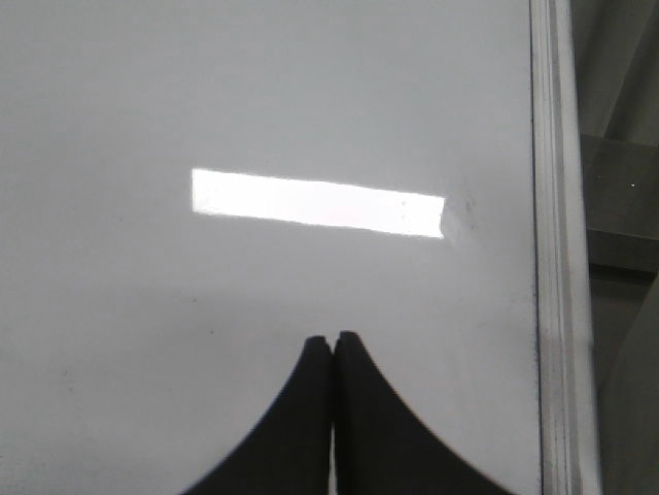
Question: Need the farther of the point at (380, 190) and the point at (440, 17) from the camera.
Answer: Between the point at (380, 190) and the point at (440, 17), the one lying at greater depth is the point at (440, 17).

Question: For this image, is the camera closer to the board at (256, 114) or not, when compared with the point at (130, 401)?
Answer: no

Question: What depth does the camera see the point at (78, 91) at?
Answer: The camera depth at the point at (78, 91) is 0.203 m.

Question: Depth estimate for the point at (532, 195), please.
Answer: The estimated depth of the point at (532, 195) from the camera is 0.226 m.

